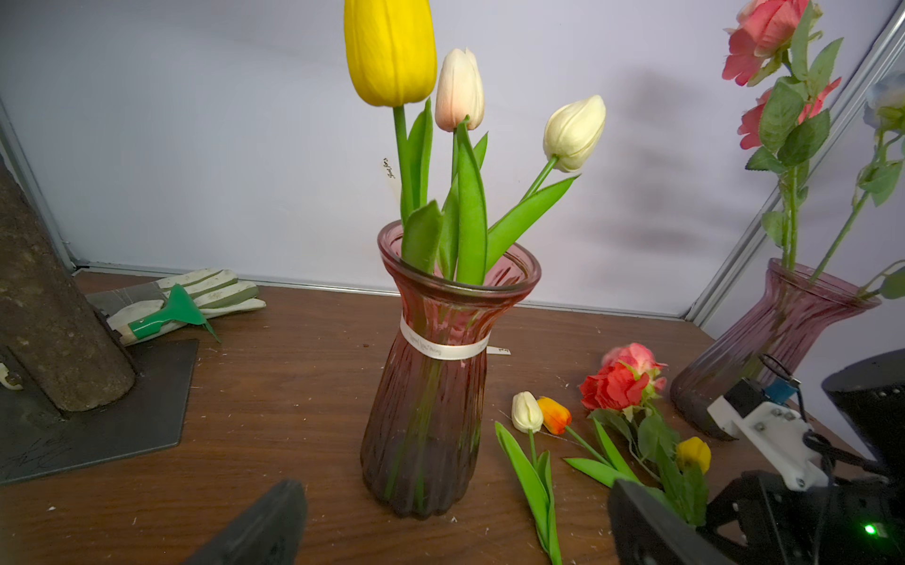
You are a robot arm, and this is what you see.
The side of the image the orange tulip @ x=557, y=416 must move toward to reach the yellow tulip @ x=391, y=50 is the left.
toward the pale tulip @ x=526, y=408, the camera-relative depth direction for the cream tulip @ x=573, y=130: farther
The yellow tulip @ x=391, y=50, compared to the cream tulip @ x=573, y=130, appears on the left side in the image.
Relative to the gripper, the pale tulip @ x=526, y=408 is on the right.
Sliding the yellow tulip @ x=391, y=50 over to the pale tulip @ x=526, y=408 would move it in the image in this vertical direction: down.
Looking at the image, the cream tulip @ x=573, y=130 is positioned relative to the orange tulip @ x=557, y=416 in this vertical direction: up.
